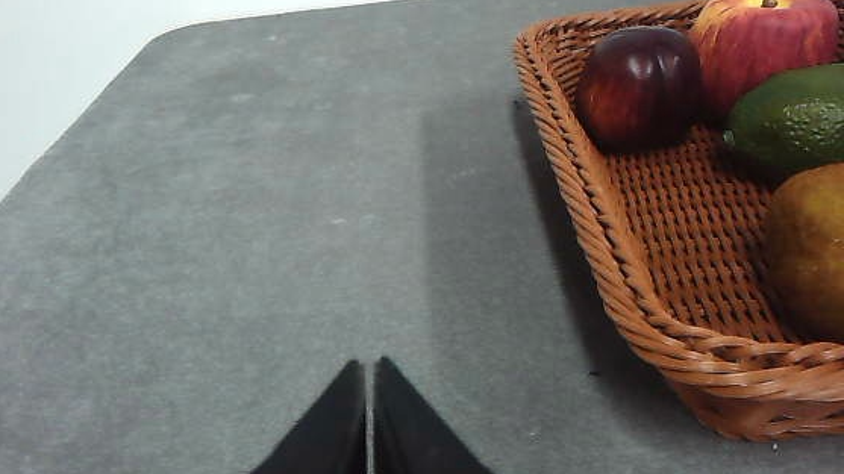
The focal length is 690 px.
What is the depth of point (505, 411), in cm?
25.5
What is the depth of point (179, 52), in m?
0.673
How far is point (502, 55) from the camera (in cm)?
54.5
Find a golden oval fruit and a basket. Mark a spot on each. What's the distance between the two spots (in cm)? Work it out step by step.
Golden oval fruit: pixel (806, 249), depth ≈ 23.6 cm
Basket: pixel (600, 215), depth ≈ 25.2 cm
Difference in the image plane ≈ 6.6 cm
Depth difference = 25.2 - 23.6 = 1.6 cm
Straight-line distance = sqrt(difference in the image plane^2 + depth difference^2) = sqrt(6.6^2 + 1.6^2) = 6.8 cm
